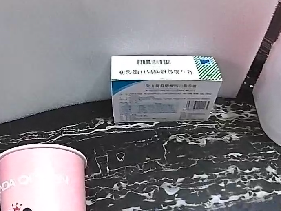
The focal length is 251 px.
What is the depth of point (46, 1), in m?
0.200
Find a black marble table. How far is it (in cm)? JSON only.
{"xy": [166, 183], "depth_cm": 27.2}
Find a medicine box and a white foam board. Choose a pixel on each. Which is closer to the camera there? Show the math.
Medicine box: pixel (164, 89), depth ≈ 26.8 cm
White foam board: pixel (110, 3), depth ≈ 21.3 cm
Comparison: 21.3 < 26.8
Closer to the camera: white foam board
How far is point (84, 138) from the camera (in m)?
0.304
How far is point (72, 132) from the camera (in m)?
0.309
